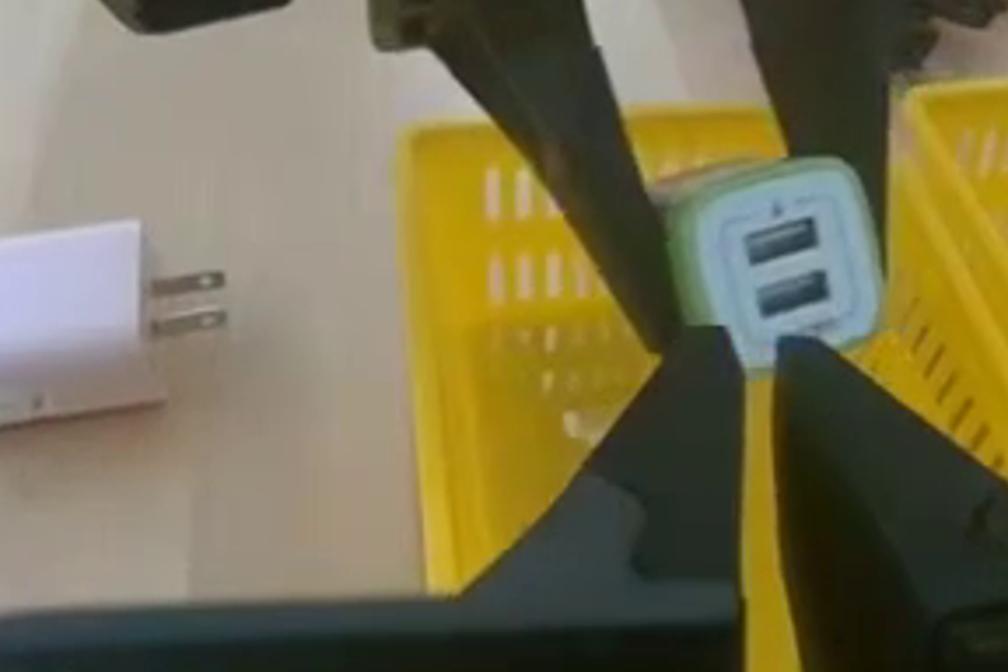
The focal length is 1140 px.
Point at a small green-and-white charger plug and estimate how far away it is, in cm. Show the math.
Pixel: (771, 243)
Endpoints: (675, 281), (874, 241)
Span in the image = √((874 − 675)² + (281 − 241)²) = 203 px
Real span ≈ 3.5 cm
Distance from the camera = focal length × real span / span in the image = 1140 × 3.5 / 203 = 19.7 cm
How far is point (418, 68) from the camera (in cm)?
36.5
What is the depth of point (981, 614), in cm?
6.0
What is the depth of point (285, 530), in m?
0.246
